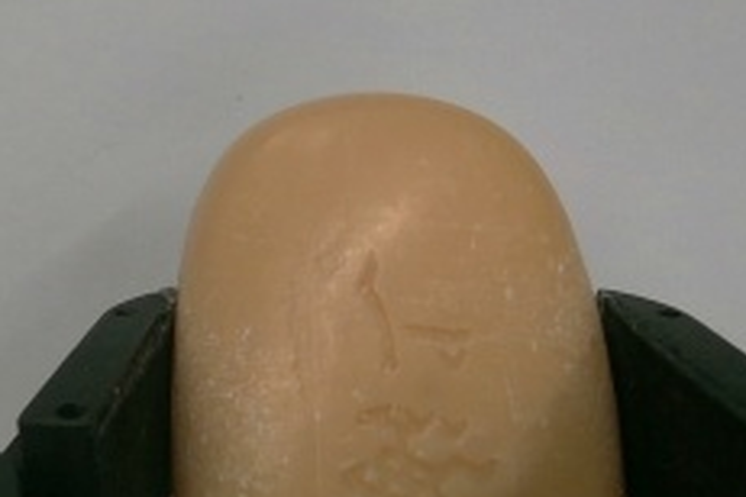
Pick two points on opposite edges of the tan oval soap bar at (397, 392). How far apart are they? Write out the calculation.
Real size ≈ 5.3 cm
Edge pixels: (176, 392), (608, 392)
Apparent size = 608 - 176 = 432 px
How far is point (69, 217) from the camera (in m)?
0.169
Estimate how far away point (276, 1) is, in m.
0.198
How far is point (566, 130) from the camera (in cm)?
18.0
